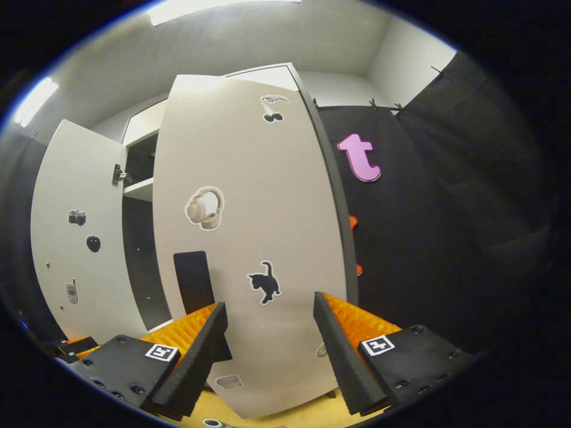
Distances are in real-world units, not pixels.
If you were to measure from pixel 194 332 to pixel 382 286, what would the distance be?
0.873 metres

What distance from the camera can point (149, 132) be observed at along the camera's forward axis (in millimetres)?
361

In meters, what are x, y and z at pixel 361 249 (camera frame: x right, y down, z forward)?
(0.334, 0.171, 0.768)

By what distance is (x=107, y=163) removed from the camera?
29.3 cm

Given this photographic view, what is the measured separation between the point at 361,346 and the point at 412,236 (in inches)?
34.59

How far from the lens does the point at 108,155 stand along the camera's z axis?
29.4cm

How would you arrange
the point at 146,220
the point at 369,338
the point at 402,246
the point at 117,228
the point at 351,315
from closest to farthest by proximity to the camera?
the point at 369,338 → the point at 351,315 → the point at 117,228 → the point at 146,220 → the point at 402,246

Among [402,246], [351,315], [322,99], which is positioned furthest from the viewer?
[322,99]

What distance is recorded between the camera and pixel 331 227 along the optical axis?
26.3 cm

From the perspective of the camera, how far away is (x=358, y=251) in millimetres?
769

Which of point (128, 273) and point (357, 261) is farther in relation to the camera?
point (357, 261)

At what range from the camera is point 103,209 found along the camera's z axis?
0.928ft

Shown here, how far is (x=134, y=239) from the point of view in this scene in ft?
1.272

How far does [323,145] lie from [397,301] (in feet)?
2.890

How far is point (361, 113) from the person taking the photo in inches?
33.80

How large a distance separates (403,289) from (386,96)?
1.785 meters

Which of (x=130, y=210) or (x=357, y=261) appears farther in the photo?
(x=357, y=261)

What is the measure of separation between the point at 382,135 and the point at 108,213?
1.156 metres

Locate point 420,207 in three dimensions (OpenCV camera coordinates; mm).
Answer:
(656, -41, 749)

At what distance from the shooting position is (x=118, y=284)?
0.285 metres

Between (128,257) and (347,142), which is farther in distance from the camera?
(347,142)

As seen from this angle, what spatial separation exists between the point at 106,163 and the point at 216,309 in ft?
1.546

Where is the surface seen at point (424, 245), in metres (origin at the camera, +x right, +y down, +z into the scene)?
(0.674, 0.160, 0.721)
